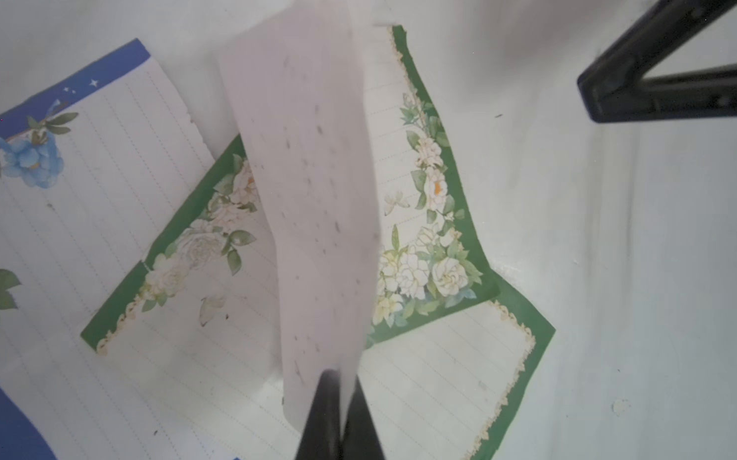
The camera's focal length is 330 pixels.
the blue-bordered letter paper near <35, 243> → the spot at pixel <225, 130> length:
8 centimetres.
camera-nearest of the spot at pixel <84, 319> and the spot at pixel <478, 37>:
The spot at pixel <84, 319>.
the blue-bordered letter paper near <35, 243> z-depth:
12 centimetres.
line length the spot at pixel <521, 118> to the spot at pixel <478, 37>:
4 centimetres.
